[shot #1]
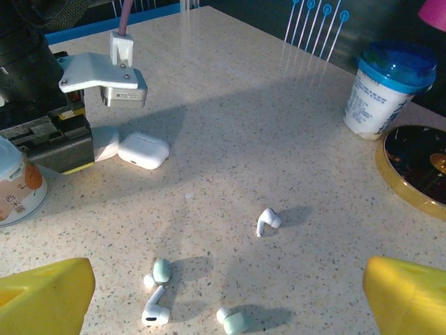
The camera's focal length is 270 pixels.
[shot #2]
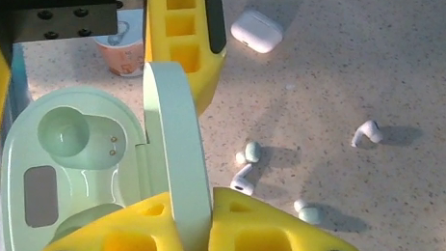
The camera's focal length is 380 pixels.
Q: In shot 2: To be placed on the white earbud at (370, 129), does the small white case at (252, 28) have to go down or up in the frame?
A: down
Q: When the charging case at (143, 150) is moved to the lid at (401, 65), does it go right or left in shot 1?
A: right
